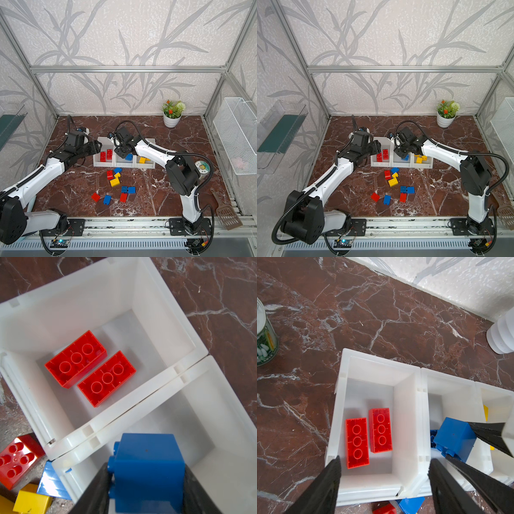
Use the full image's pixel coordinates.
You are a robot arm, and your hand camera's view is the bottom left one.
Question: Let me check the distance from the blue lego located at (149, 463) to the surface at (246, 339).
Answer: approximately 26.0 cm

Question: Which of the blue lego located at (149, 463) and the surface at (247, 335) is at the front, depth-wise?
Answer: the blue lego located at (149, 463)

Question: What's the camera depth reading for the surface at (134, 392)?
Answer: approximately 12.1 cm

